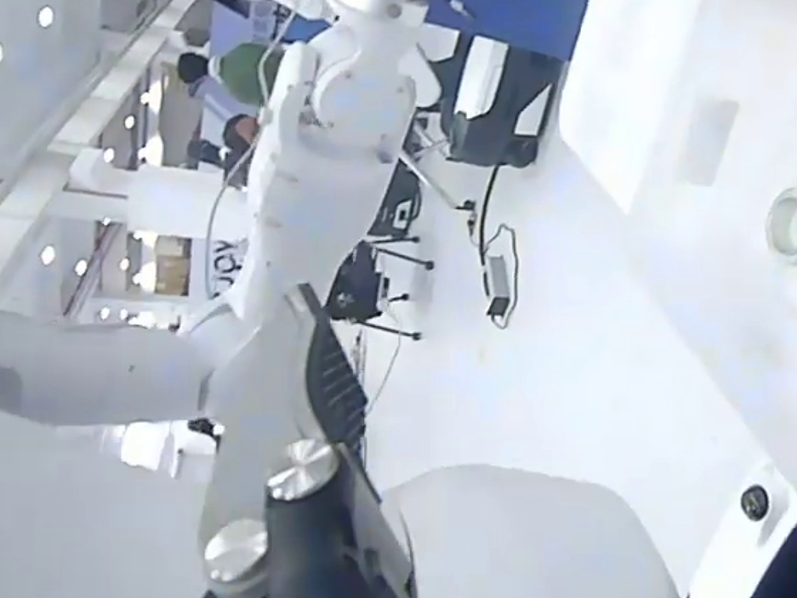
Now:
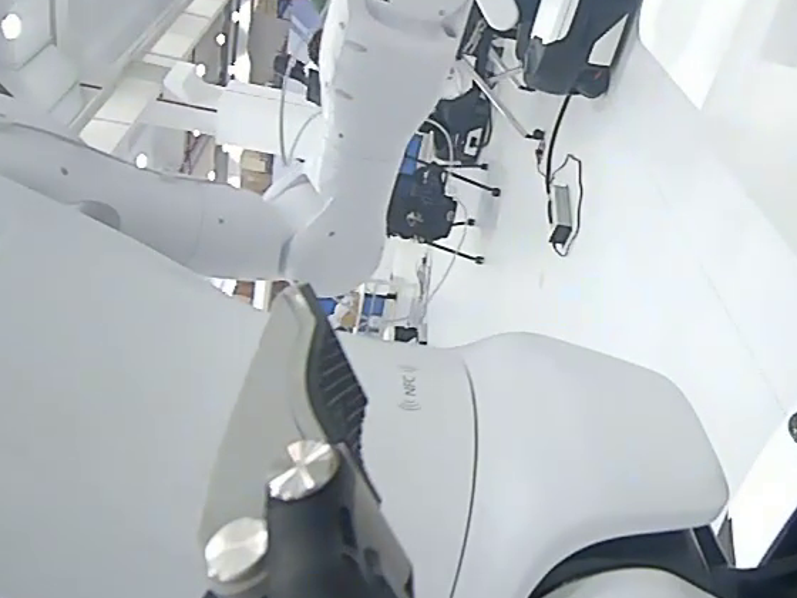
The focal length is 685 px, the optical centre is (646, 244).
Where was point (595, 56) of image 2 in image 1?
[521, 126]
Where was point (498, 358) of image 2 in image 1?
[439, 494]
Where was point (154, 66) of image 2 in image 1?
[58, 154]
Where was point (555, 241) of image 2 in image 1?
[494, 313]
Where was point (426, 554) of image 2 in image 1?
out of view
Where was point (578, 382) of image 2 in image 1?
[523, 511]
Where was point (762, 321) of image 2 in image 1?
[704, 383]
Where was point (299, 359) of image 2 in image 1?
on the gripper
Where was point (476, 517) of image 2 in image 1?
out of view
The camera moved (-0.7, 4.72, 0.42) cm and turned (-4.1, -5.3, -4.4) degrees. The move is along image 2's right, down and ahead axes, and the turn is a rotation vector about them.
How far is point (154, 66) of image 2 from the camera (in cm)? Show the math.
In image 1: (58, 154)
Lens distortion: too large to triangulate
Depth by eye ≈ 517.9 cm
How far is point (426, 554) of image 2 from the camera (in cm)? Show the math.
In image 1: out of view, so can't triangulate
Depth by eye ≈ 37.4 cm
